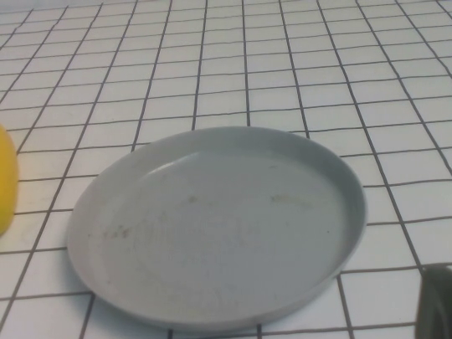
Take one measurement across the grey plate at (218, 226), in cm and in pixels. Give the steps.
Real size ≈ 18.5 cm
Edge pixels: (66, 243), (365, 217)
Apparent size = √((365 - 66)² + (243 - 217)²) = 300 px
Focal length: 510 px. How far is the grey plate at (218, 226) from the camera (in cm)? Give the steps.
Distance from the camera = focal length × real size / apparent size = 510 × 18.5 / 300 = 31.4 cm
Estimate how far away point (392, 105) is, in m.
0.45
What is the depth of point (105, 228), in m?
0.34
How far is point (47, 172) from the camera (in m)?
0.40
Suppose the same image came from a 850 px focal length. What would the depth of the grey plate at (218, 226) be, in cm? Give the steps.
Distance from the camera = focal length × real size / apparent size = 850 × 18.5 / 300 = 52.4 cm
